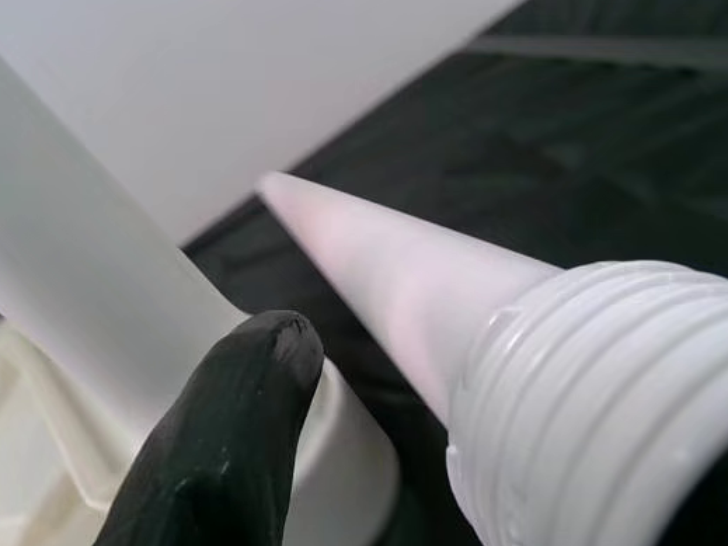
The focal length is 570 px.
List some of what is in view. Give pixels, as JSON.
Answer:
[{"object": "loose white table leg", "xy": [580, 410]}]

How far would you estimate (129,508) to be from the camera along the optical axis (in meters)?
0.06

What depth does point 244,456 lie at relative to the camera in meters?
0.06

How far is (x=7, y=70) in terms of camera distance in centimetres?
11.5

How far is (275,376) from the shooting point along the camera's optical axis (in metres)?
0.07

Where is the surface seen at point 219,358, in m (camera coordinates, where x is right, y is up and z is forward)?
(-0.019, -0.012, 0.076)

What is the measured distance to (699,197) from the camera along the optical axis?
0.523 ft

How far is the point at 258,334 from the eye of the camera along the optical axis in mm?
81

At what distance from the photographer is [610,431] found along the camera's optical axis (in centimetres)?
6.5

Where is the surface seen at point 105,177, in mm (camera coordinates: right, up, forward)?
(-60, 22, 129)

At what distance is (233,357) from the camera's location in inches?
2.95
